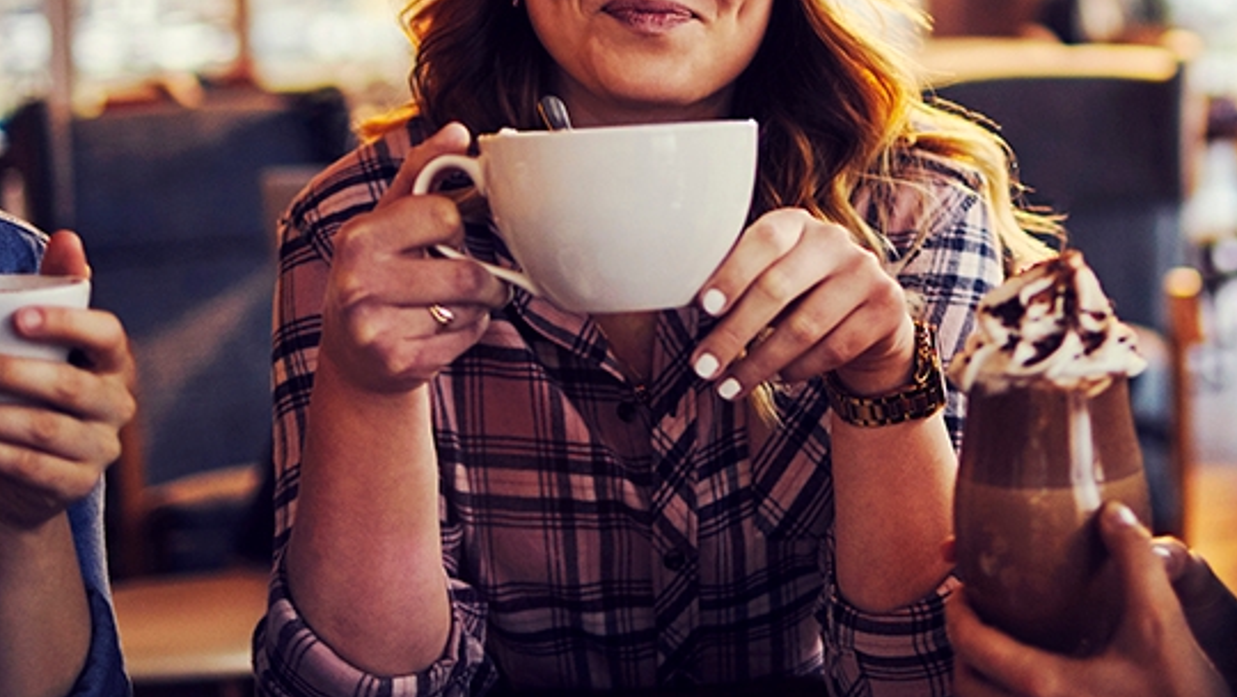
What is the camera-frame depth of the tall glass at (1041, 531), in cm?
73.3
